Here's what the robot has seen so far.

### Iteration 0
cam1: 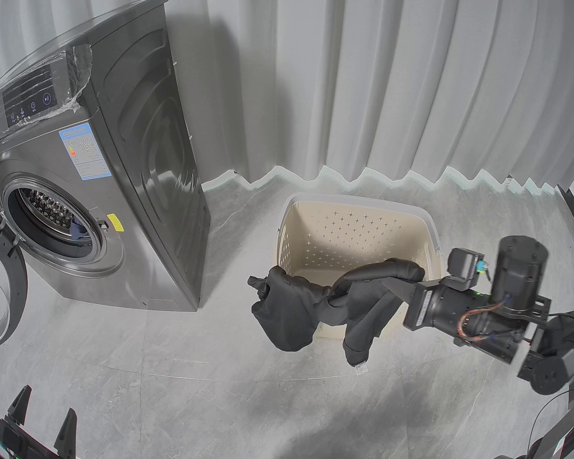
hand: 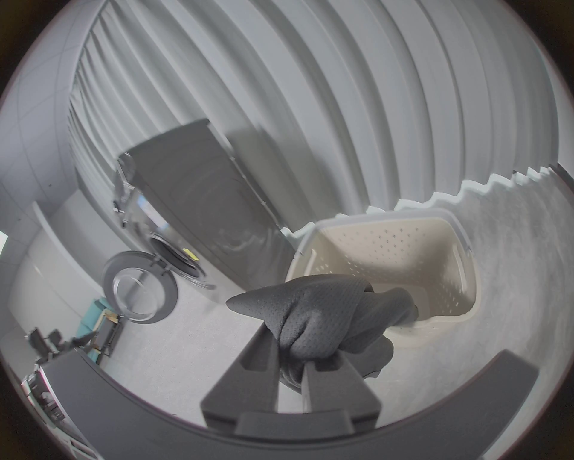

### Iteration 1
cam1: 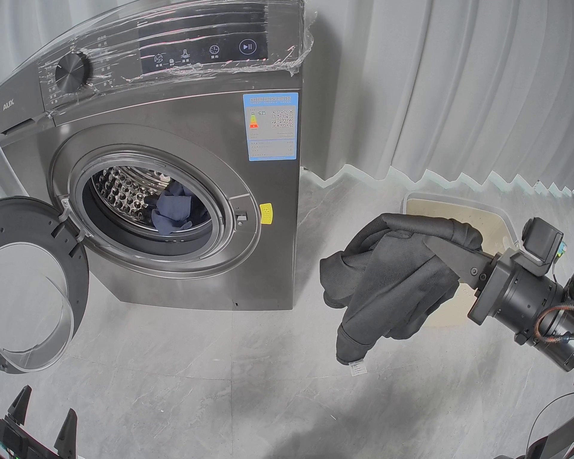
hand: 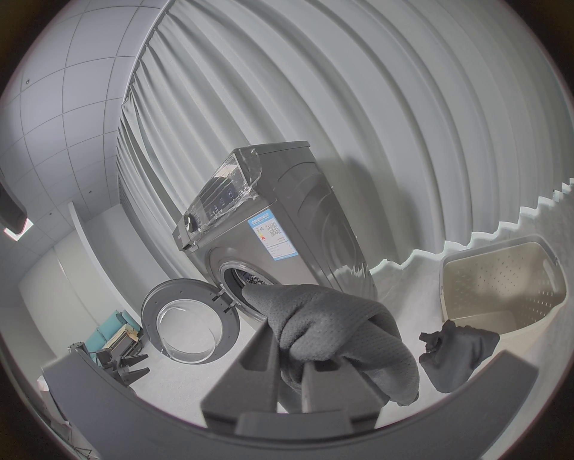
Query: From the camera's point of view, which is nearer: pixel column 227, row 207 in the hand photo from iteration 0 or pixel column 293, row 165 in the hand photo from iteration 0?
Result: Pixel column 227, row 207 in the hand photo from iteration 0, by the look of it.
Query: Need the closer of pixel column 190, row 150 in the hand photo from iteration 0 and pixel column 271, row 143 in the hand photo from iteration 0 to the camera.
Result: Pixel column 190, row 150 in the hand photo from iteration 0 is in front.
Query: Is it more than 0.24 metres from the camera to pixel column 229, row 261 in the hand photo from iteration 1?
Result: yes
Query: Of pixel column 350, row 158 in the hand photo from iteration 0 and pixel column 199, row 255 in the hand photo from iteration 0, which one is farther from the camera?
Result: It would be pixel column 350, row 158 in the hand photo from iteration 0.
